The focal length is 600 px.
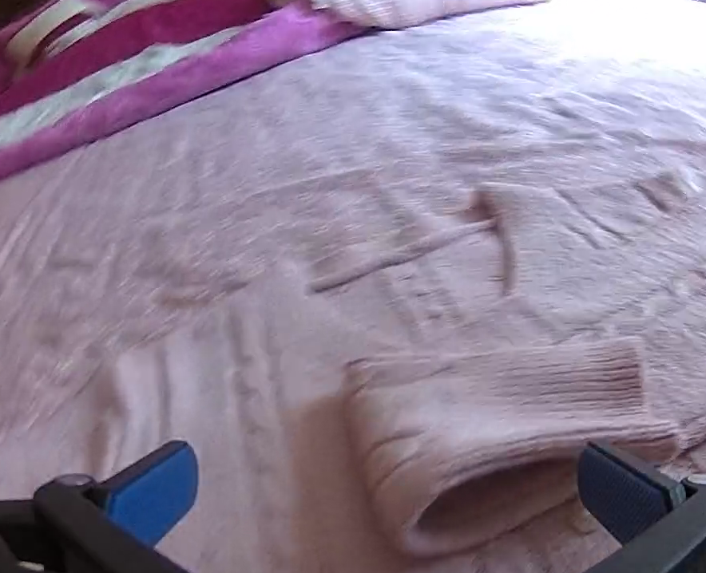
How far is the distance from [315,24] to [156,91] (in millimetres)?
324

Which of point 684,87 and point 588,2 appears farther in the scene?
point 588,2

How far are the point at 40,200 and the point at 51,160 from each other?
0.281 metres

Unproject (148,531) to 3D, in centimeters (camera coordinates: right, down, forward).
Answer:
(-4.2, 4.9, 10.8)

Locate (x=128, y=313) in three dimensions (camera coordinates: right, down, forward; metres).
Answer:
(-0.163, 0.019, 0.411)

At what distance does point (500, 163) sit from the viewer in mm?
456

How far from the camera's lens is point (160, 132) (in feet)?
2.967

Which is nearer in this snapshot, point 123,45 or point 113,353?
point 113,353

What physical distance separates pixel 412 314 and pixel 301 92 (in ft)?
2.029

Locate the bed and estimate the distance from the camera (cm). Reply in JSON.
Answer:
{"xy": [59, 287], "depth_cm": 49.6}

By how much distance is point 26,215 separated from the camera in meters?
0.766

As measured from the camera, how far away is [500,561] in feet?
0.595

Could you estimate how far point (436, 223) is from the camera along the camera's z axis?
0.385 meters

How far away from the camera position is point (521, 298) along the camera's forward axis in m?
0.294

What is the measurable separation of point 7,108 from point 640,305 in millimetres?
1645

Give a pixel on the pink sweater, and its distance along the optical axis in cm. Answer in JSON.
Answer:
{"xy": [459, 320], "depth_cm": 29.5}

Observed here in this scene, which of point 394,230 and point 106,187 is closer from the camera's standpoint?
point 394,230

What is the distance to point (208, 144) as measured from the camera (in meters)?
0.744

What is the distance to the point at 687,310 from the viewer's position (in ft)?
0.817
